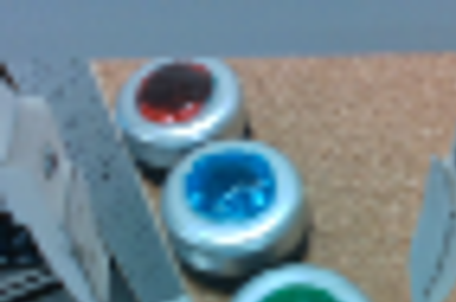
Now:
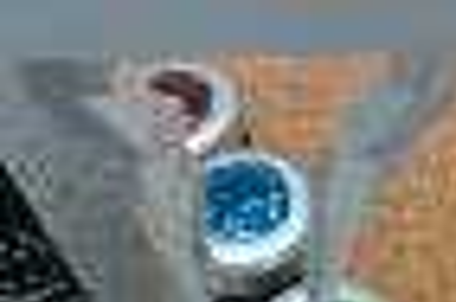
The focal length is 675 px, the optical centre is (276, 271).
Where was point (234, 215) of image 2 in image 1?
[223, 199]
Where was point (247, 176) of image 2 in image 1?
[239, 164]
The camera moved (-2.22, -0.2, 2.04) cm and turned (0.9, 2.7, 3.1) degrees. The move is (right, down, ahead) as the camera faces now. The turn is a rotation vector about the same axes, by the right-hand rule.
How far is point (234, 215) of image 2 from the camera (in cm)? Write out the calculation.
Same point in image 1: (223, 199)
Lens distortion: small
Without the rotation = (223, 199) rotated by (-0.9, -2.7, -3.1) degrees = (187, 213)
Shift in x = 187 − 234 = -47 px
Pixels from centre = 187 − 276 = -89 px
Depth = (focal length × move right − pixels from centre × move ahead) / shift = (675 × (-2.22) − (-89) × 2.04) / (-47) = (-1498.5 − (-181.56)) / (-47) = -1316.94 / (-47) = 28.0 cm
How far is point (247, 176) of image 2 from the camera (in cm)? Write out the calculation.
Same point in image 1: (239, 164)
Lens distortion: small
Without the rotation = (239, 164) rotated by (-0.9, -2.7, -3.1) degrees = (202, 177)
Shift in x = 202 − 247 = -45 px
Pixels from centre = 202 − 276 = -74 px
Depth = (focal length × move right − pixels from centre × move ahead) / shift = (675 × (-2.22) − (-74) × 2.04) / (-45) = (-1498.5 − (-150.96)) / (-45) = -1347.54 / (-45) = 29.9 cm
